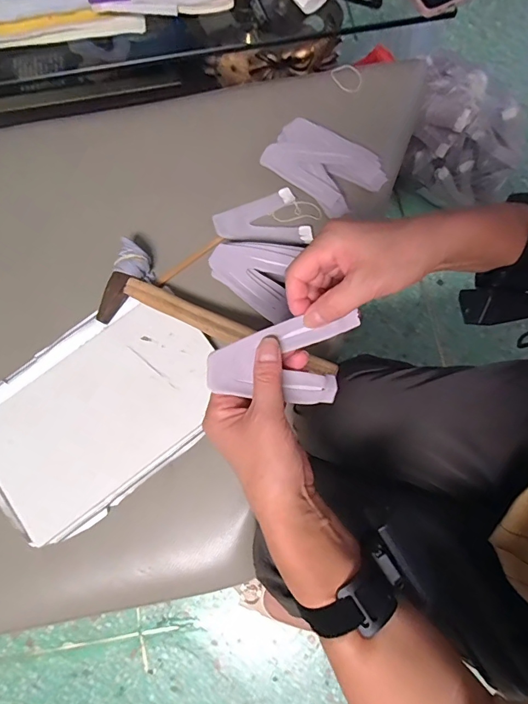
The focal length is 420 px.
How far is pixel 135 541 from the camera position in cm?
49.1

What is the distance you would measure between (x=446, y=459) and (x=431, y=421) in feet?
0.149

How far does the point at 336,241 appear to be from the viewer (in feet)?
0.963

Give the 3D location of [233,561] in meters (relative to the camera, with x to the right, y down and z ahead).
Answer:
(-0.034, 0.239, 0.483)

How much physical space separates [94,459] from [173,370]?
0.138m

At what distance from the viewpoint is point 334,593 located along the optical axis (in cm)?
27.3

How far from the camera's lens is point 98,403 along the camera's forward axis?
0.519m

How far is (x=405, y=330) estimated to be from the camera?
2.881 feet

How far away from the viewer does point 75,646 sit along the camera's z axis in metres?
0.784

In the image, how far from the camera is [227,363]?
31.3 cm

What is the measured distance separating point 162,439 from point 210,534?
0.122 meters

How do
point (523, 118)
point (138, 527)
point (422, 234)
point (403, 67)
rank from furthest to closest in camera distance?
point (523, 118) > point (403, 67) > point (138, 527) > point (422, 234)

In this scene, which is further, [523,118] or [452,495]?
[523,118]

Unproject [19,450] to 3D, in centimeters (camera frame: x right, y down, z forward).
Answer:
(-28.5, 11.5, 51.1)

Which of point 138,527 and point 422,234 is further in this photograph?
point 138,527

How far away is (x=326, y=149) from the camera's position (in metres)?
0.531

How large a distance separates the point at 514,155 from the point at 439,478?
2.392 feet

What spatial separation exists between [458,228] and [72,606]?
548 millimetres

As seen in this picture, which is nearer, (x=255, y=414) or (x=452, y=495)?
(x=255, y=414)

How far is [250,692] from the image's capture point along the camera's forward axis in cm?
75.8

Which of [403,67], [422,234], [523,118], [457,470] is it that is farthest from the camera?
[523,118]

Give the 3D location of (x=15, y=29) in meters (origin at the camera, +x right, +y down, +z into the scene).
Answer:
(-0.309, -0.401, 0.552)

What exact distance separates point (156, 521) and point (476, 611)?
34.2cm
